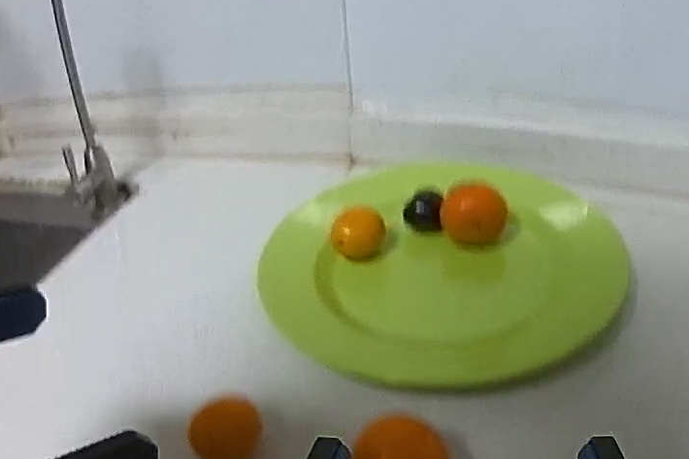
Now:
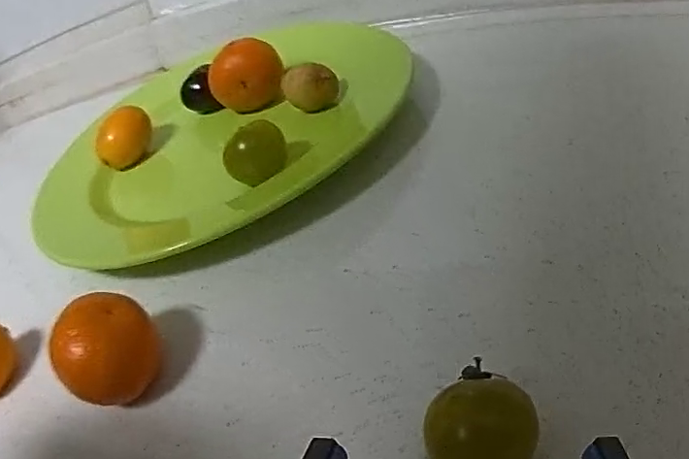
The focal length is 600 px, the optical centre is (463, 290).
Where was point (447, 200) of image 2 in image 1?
[658, 382]
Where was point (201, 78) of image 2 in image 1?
[430, 202]
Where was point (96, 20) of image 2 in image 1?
[291, 89]
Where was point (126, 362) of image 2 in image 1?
out of view
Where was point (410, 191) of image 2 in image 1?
[627, 367]
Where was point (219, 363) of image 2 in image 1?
out of view
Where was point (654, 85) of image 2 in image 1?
out of view
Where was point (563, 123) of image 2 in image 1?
out of view
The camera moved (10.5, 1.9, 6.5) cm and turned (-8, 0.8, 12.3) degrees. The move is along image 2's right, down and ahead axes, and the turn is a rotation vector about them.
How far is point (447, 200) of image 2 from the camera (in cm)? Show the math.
Same point in image 1: (658, 382)
Lens distortion: too large to triangulate
Depth ≈ 23.2 cm
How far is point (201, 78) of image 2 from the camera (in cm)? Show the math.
Same point in image 1: (430, 202)
Lens distortion: too large to triangulate
Depth ≈ 30.3 cm
